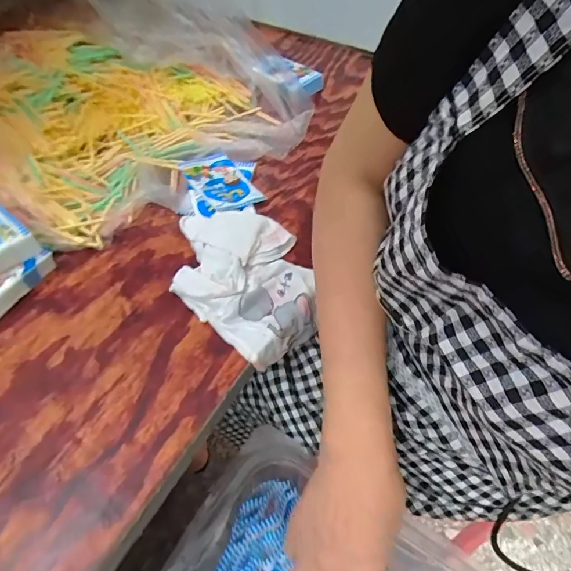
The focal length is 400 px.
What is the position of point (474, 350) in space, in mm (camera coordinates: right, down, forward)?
(96, 33, 204)

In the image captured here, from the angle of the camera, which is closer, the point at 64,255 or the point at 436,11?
the point at 436,11

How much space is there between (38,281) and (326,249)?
11.52 inches

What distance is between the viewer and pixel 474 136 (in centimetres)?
19.2

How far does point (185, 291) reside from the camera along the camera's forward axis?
1.244 feet

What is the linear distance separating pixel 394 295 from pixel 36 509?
11.19 inches

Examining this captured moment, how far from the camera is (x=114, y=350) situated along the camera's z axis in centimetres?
35.9

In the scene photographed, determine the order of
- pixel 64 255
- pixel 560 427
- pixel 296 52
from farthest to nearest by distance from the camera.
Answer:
1. pixel 296 52
2. pixel 64 255
3. pixel 560 427

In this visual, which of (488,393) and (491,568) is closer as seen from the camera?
(488,393)

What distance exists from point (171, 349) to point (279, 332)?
0.098m

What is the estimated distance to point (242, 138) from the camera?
0.537m

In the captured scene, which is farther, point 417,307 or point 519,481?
point 519,481

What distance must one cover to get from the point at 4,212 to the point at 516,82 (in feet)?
1.409

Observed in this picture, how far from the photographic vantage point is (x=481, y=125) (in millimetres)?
188

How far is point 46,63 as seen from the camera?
50.1 cm

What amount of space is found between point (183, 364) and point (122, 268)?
13.3 centimetres

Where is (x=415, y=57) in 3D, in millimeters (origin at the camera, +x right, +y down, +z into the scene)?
(80, -139, 247)

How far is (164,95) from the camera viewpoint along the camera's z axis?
566 mm

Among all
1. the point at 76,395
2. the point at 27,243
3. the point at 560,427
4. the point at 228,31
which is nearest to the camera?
the point at 560,427

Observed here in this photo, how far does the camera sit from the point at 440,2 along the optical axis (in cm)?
23.4

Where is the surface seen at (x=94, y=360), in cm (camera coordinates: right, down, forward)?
(-16.7, 6.6, 35.3)

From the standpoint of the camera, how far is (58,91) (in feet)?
1.597

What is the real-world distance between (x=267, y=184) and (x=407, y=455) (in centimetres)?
33.8
